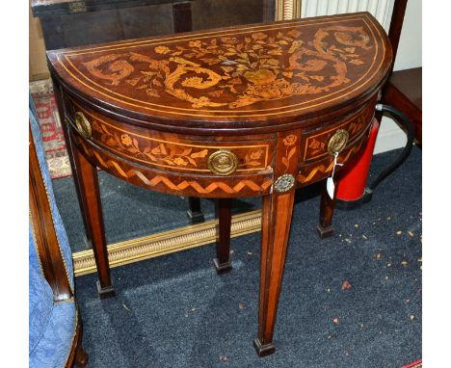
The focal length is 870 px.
How far back from the lens is the mahogany table near (224, 122) (meters)? Round it.
=> About 1.9 m
the camera and point (276, 141) more than 1 m apart? Write 1 for yes and 0 for no.
=> 1
How much distance separates the camera from the hinged table top near (232, 70) (meters)? Round it.
=> About 2.1 m
Taking 2.5 m as the threshold, is the circular brass rosette near (223, 162) beyond it from the camera? Write 1 for yes and 0 for no.
=> 0
The table drawer front near (172, 146) — depth (meters)? Round it.
=> About 1.9 m
From the camera's point of view, which is nearer: point (56, 34) or point (251, 300)?
=> Point (56, 34)
